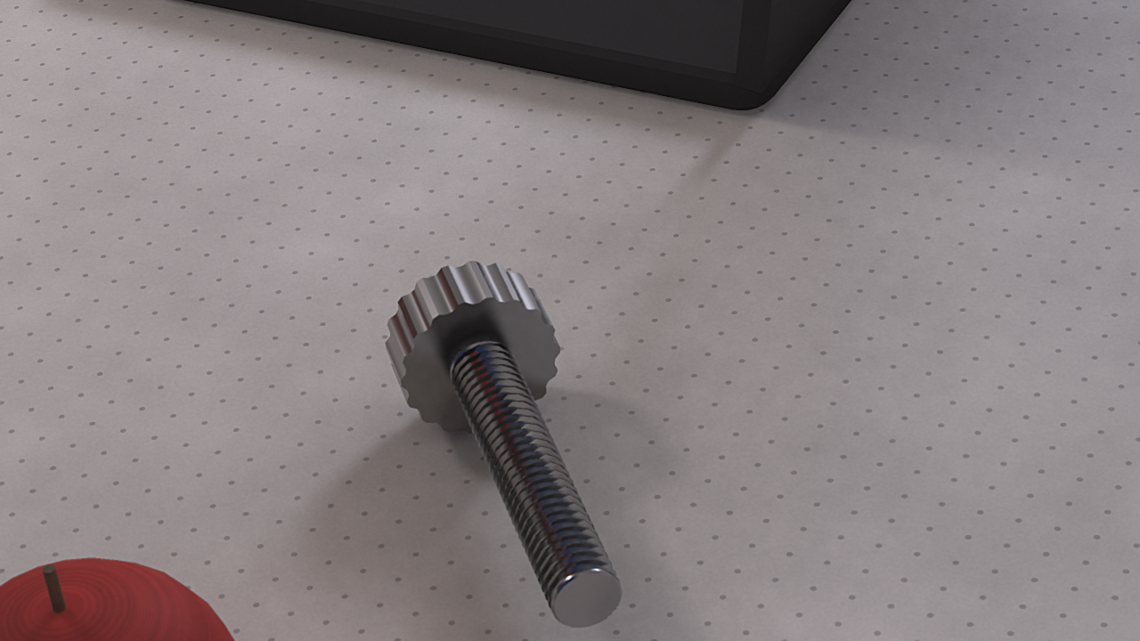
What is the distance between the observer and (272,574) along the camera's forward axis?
620 mm

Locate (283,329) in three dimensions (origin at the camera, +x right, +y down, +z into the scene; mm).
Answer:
(-72, 2, 694)

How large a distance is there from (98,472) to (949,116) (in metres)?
0.250

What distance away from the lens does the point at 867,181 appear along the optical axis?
724mm

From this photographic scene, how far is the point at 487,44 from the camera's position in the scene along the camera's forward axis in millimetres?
783

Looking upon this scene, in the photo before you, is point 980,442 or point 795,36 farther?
point 795,36

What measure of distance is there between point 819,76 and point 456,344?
0.582ft

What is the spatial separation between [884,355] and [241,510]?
158mm

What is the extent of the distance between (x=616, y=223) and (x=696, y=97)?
58 millimetres

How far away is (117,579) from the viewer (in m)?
0.535

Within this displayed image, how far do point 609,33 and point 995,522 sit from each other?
0.219 metres

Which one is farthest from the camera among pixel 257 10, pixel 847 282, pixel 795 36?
pixel 257 10

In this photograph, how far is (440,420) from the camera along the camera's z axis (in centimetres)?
64.9

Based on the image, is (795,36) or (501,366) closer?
(501,366)

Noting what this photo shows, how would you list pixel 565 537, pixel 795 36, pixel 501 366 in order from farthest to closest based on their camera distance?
1. pixel 795 36
2. pixel 501 366
3. pixel 565 537

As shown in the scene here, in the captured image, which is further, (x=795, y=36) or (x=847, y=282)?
(x=795, y=36)

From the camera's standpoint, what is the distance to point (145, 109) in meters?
0.785

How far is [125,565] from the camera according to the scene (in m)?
0.543

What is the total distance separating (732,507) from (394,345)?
0.290 feet

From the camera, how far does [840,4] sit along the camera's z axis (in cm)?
78.8

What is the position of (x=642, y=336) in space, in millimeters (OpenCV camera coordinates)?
(18, 4, 679)

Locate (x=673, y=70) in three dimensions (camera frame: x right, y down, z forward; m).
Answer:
(0.028, -0.068, 0.757)

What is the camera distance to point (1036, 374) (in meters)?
0.653
